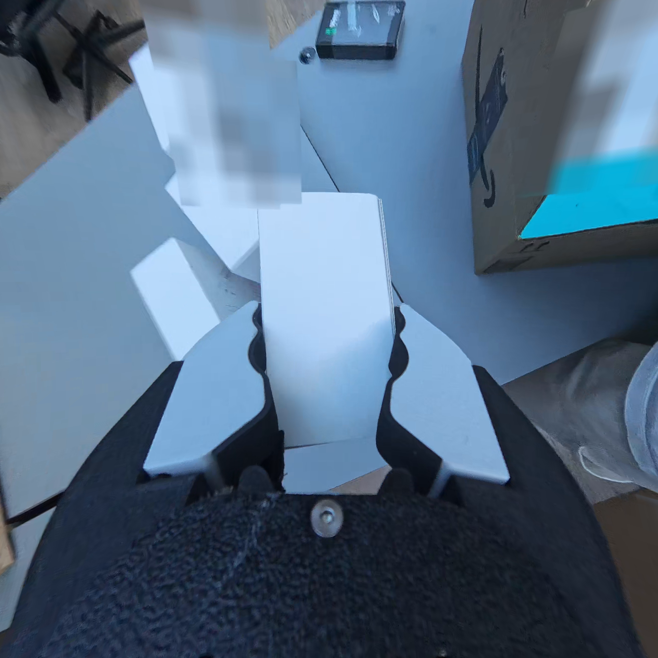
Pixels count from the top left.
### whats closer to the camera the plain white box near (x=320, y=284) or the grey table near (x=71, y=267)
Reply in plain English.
The closer one is the plain white box.

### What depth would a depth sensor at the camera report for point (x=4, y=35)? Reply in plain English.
1186 millimetres, roughly.

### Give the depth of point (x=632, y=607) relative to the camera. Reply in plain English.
Estimated at 717 millimetres.

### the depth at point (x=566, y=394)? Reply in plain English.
It's about 449 millimetres away.

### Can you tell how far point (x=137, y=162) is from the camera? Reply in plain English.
The camera is 482 millimetres from point (x=137, y=162).

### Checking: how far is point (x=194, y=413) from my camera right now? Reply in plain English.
Maybe 71 millimetres.

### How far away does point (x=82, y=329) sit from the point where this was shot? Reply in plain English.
Around 496 millimetres.

